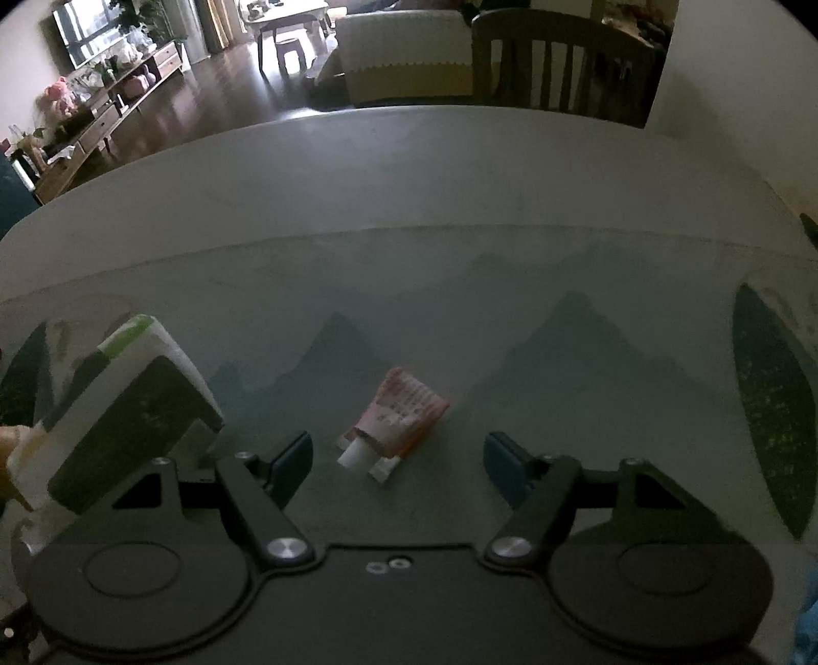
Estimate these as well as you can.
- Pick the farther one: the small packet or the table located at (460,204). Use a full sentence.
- Between the small packet and the table, the greater distance from the camera belongs to the table.
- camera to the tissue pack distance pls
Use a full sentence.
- The range from the camera to the tissue pack is 5.1 inches.
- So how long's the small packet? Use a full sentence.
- Taking its longest dimension, the small packet measures about 1.7 inches.
